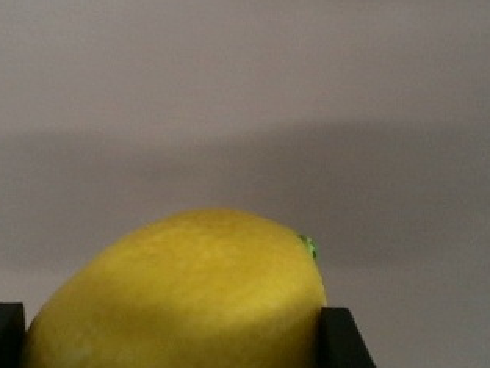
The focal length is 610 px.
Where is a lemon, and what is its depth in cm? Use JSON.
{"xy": [168, 360], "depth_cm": 12.5}
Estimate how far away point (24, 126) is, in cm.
26.6
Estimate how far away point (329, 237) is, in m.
0.27
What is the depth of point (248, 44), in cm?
24.8
